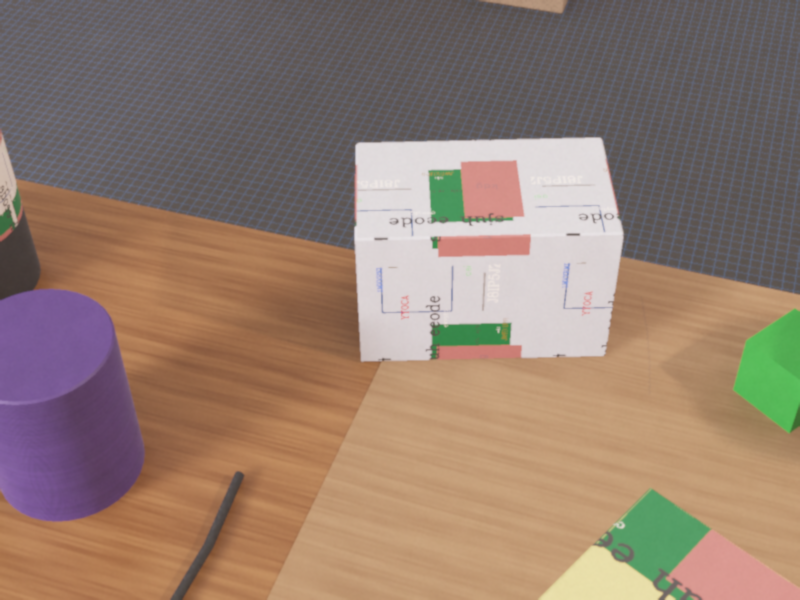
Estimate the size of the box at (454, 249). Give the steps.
Real size ≈ 11.1 cm
Endpoints: (356, 252), (621, 246)
Size in pixels = √((621 - 356)² + (252 - 246)²) = 265 px
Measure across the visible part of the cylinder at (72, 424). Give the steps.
Real size ≈ 9.3 cm
Endpoints: (72, 292), (72, 519)
Size in pixels = 519 - 292 = 227 px
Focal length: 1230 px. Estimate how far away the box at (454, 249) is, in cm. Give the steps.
Depth = focal length · real size / size in pixels = 1230 · 11.1 / 265 = 51.5 cm
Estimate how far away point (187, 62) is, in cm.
221.2
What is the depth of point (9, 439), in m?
0.465
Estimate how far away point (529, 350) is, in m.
0.558
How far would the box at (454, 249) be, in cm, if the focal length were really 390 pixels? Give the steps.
Depth = focal length · real size / size in pixels = 390 · 11.1 / 265 = 16.3 cm
